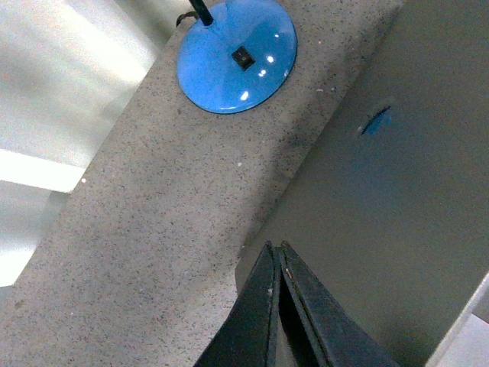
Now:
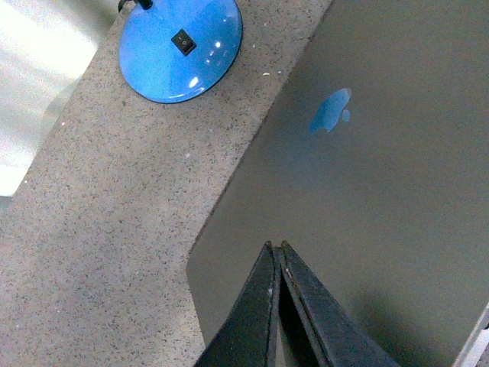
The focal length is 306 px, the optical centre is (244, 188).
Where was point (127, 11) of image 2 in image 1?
[186, 26]
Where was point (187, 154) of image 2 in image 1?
[239, 163]
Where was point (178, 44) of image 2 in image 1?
[237, 59]
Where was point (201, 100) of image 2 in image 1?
[254, 112]
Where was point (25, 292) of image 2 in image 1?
[80, 283]
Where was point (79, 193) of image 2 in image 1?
[134, 193]
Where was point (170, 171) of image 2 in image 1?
[222, 178]
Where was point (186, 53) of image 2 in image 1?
[244, 69]
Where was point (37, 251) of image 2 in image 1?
[92, 245]
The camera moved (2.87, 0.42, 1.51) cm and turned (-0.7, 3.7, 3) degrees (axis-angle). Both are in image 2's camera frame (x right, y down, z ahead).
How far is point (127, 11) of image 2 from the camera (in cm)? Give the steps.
In image 1: (186, 26)
Lens distortion: small
Without the rotation = (186, 26) rotated by (0.7, -3.7, -3) degrees = (156, 22)
Disparity in x = 156 - 127 = 29 px
Pixels from centre = 156 - 244 = -88 px
Depth = (focal length * move right - pixels from centre * move ahead) / disparity = (306 * 2.87 - (-88) * 1.51) / 29 = (878.22 - (-132.88)) / 29 = 1011.1 / 29 = 34.9 cm
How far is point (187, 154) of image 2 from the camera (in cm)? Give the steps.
In image 1: (239, 163)
Lens distortion: small
Without the rotation = (239, 163) rotated by (0.7, -3.7, -3) degrees = (218, 160)
Disparity in x = 218 - 187 = 31 px
Pixels from centre = 218 - 244 = -26 px
Depth = (focal length * move right - pixels from centre * move ahead) / disparity = (306 * 2.87 - (-26) * 1.51) / 31 = (878.22 - (-39.26)) / 31 = 917.48 / 31 = 29.6 cm
